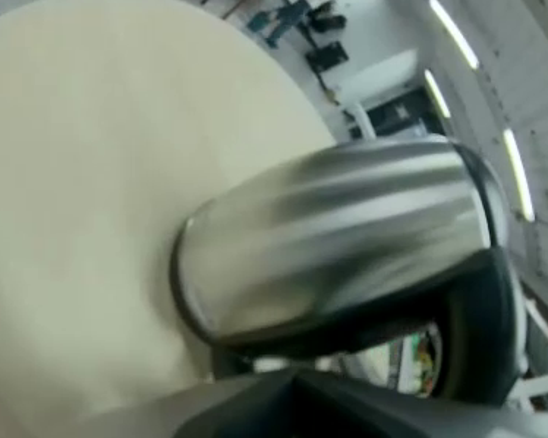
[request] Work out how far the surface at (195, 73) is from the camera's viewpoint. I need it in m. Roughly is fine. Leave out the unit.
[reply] 0.3
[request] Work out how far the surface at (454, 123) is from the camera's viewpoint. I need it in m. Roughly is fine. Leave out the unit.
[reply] 3.6
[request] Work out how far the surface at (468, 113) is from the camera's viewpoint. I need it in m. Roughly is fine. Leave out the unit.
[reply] 3.2
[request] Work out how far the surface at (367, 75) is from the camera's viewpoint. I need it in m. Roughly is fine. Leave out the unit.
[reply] 3.9
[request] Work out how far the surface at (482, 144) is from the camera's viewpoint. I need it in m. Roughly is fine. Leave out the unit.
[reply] 3.1
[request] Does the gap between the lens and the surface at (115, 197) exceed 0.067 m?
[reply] Yes.
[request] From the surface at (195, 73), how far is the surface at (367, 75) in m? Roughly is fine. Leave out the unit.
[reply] 5.0
